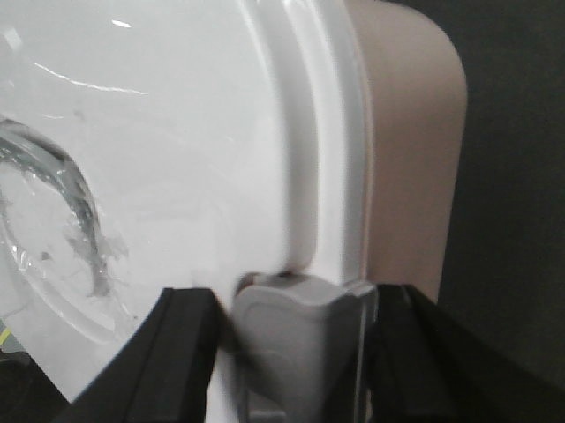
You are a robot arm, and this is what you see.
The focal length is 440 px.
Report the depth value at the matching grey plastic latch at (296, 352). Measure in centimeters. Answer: Estimated at 9.3 centimeters.
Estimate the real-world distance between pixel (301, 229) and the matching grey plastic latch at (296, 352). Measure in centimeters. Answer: Approximately 2.6 centimeters.
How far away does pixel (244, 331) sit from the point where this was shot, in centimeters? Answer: It's roughly 10.4 centimeters from the lens.
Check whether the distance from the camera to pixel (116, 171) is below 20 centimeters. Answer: Yes
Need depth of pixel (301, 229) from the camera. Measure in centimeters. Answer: I'd say 9.6 centimeters.
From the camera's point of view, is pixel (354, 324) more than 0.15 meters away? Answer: No
